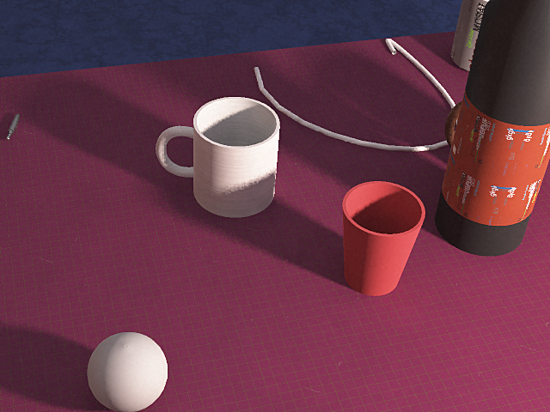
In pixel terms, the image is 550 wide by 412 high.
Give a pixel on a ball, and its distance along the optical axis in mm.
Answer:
[127,372], 676 mm

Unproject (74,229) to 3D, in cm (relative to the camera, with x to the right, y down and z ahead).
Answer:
(-19.0, 2.2, 86.5)

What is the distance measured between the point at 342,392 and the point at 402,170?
30.0cm

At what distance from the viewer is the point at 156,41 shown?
234.9 cm

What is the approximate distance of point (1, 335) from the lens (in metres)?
0.765

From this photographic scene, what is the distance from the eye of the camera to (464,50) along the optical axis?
1.090 m

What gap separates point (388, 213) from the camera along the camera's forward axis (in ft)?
2.710

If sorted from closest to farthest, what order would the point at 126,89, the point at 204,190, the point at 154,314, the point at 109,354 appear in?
the point at 109,354
the point at 154,314
the point at 204,190
the point at 126,89

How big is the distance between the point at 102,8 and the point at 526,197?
6.059 ft

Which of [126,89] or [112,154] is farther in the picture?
[126,89]

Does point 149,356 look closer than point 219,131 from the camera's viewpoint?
Yes

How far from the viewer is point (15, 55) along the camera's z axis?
226.3 cm

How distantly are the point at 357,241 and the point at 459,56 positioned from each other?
415mm

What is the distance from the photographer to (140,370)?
679mm

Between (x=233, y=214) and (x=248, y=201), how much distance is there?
2.1cm

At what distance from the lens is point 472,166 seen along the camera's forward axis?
2.672 feet

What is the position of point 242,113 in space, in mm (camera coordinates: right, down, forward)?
(-32, -92, 903)

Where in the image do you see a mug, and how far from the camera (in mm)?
[229, 167], 849 mm

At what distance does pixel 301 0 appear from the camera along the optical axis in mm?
2552

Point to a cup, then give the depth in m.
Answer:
(373, 251), 0.776 m
